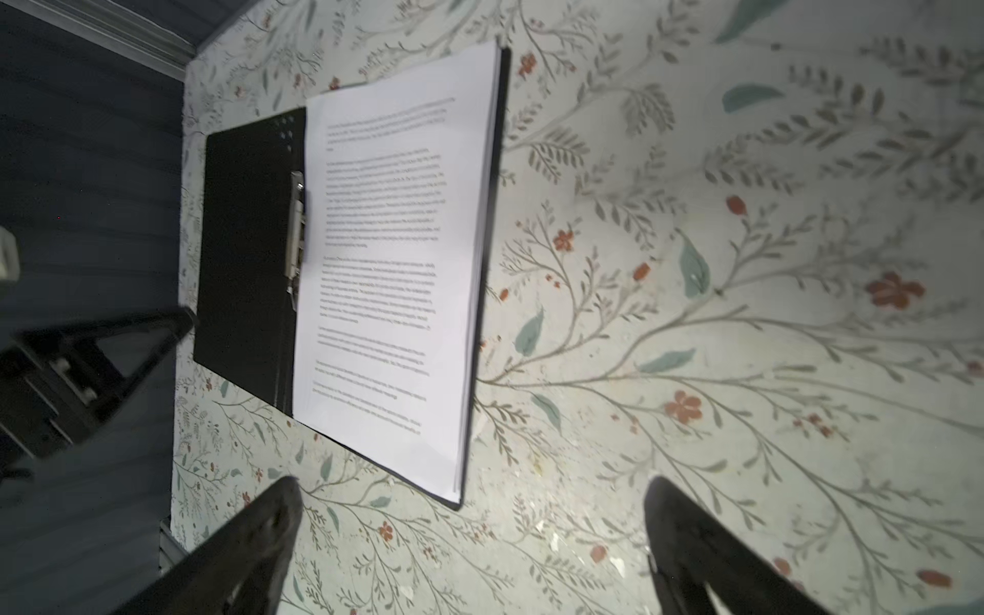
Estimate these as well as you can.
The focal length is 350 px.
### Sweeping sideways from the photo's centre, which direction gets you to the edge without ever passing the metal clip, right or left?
right

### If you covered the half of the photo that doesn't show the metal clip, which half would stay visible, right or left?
left

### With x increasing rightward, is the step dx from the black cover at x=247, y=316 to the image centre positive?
yes

